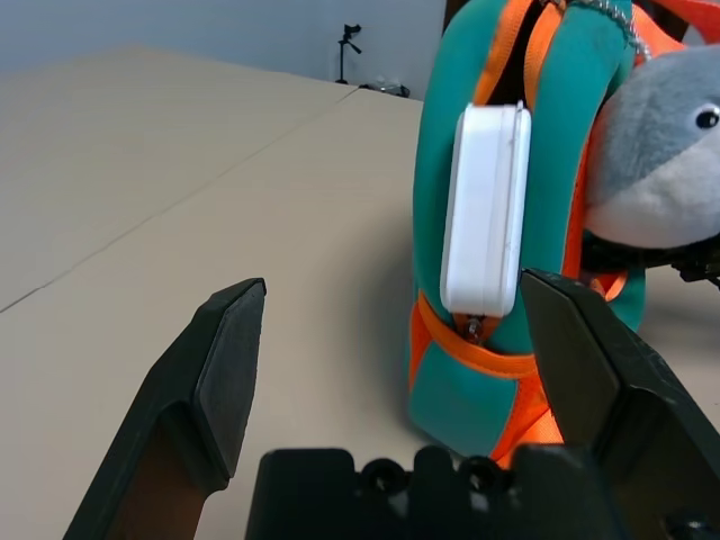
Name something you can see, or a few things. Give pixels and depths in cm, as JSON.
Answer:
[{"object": "case", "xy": [485, 208], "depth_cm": 17.9}, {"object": "open bag", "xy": [450, 91], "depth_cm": 20.6}]

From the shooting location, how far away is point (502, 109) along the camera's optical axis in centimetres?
18.1

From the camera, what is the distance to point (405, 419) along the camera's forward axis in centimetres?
30.4

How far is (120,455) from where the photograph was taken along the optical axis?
0.222 ft

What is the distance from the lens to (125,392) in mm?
306

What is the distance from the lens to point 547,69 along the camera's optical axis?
0.591ft

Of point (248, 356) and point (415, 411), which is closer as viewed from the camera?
point (248, 356)

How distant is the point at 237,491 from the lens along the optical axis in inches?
10.26

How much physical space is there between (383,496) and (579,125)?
6.78 inches

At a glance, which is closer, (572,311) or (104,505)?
(104,505)

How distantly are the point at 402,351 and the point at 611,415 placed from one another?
27.4 cm

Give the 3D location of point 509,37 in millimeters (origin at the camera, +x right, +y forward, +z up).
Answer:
(65, 193, 103)

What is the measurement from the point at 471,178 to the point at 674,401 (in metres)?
0.125

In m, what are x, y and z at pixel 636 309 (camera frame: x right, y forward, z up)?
(0.171, 0.274, -0.024)

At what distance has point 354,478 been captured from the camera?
0.064 metres

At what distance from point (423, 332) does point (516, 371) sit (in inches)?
2.03

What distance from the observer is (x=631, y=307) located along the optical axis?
27.3 cm
